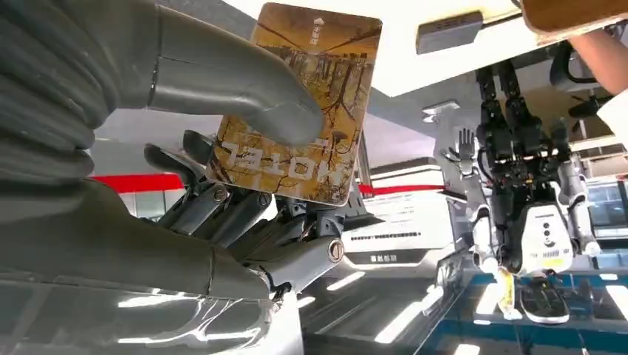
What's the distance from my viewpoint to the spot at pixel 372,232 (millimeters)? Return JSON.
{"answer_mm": 8204}
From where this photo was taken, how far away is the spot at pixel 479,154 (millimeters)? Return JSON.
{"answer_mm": 1932}
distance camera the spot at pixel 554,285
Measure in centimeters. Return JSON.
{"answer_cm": 184.1}
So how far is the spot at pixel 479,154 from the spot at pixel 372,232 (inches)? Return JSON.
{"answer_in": 254.6}
